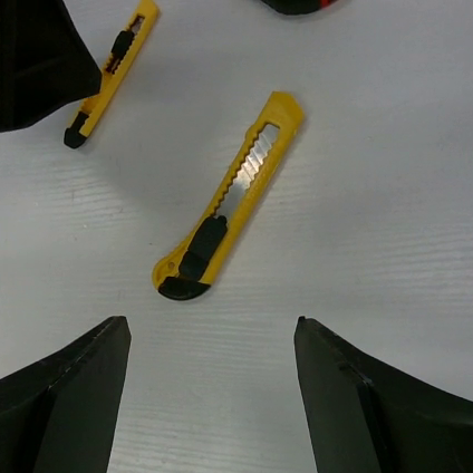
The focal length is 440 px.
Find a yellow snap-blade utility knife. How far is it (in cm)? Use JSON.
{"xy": [184, 273], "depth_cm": 23.7}
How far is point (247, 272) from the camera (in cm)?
23.8
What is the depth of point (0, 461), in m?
0.063
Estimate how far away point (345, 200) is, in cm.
22.5
